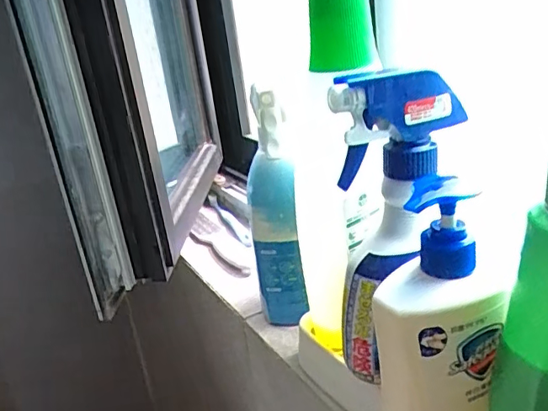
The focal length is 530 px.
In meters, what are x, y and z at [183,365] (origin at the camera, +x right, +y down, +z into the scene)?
(-0.215, 0.381, 1.270)

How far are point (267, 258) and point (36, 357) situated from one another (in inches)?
40.64

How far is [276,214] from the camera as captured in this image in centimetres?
47.1

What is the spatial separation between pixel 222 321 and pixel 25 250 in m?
0.449

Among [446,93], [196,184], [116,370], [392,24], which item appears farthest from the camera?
[116,370]

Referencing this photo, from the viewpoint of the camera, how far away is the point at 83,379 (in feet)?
4.376

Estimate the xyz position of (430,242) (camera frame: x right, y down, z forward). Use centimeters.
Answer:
(8.7, 2.1, 29.4)

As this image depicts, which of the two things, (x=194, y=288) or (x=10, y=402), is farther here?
(x=10, y=402)

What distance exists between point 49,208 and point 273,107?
758mm

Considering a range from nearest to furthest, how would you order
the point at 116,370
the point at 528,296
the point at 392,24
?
the point at 528,296 < the point at 392,24 < the point at 116,370

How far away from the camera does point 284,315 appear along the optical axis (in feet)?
1.687

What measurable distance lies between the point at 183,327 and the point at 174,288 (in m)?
0.163

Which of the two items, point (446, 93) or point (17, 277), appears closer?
point (446, 93)

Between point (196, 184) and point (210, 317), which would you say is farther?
point (210, 317)

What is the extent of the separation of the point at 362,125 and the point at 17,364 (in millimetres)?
1284

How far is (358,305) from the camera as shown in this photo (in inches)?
13.73

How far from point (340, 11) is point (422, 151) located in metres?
0.104

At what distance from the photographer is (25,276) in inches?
46.65

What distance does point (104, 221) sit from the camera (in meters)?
0.505

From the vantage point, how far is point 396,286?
29.9 cm

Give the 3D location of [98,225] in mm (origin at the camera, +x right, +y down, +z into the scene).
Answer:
(-164, 18, 496)

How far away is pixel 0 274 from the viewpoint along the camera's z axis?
1205mm

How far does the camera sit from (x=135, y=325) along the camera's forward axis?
1194 millimetres
